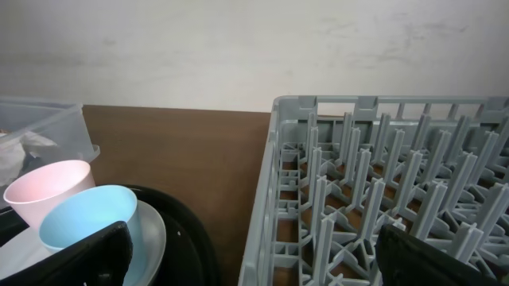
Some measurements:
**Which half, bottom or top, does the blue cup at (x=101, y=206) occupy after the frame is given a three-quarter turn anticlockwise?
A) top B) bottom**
A

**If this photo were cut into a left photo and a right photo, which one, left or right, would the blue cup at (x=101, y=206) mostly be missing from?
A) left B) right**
B

